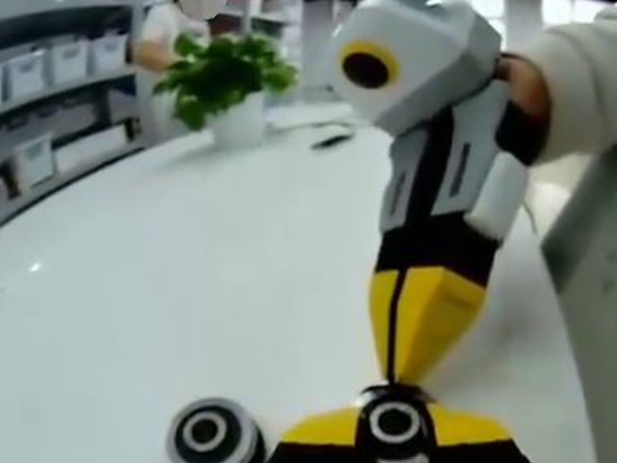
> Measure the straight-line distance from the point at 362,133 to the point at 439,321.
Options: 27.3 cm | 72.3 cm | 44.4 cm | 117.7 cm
72.3 cm
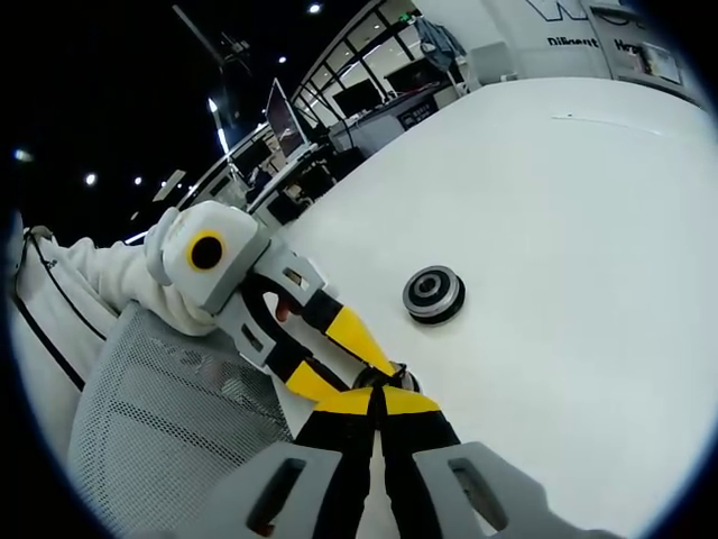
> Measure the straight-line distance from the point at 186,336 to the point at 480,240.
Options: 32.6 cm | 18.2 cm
32.6 cm
